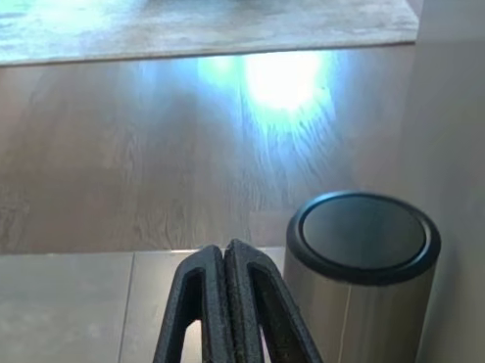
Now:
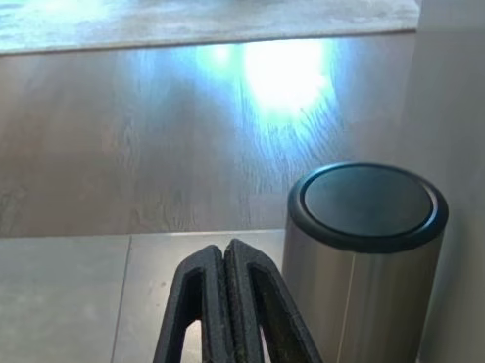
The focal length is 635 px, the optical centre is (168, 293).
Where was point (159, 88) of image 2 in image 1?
[160, 101]
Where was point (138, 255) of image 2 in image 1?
[141, 273]
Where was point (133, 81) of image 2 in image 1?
[135, 94]
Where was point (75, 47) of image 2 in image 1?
[78, 58]
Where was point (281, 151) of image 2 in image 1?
[281, 167]
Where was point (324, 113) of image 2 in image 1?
[323, 127]
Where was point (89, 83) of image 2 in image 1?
[92, 96]
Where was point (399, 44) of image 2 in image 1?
[397, 57]
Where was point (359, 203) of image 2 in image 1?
[355, 235]
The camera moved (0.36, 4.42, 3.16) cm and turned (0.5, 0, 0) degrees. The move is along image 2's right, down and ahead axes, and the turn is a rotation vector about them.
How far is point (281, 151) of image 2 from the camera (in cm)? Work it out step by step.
Match in image 1: (281, 167)
Lens distortion: small
Without the rotation = (281, 167) rotated by (-0.5, 0, 0) degrees = (281, 173)
Shift in y = 173 - 151 = 22 px
Pixels from centre = 173 - 293 = -120 px
Depth = (focal length * move down - pixels from centre * move ahead) / shift = (635 * 4.42 - (-120) * 3.16) / 22 = (2806.7 - (-379.2)) / 22 = 3185.9 / 22 = 144.8 cm
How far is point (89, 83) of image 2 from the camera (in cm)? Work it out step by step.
Match in image 1: (92, 96)
Lens distortion: small
Without the rotation = (92, 96) rotated by (-0.5, 0, 0) degrees = (92, 102)
Shift in y = 102 - 83 = 19 px
Pixels from centre = 102 - 293 = -191 px
Depth = (focal length * move down - pixels from centre * move ahead) / shift = (635 * 4.42 - (-191) * 3.16) / 19 = (2806.7 - (-603.56)) / 19 = 3410.26 / 19 = 179.5 cm
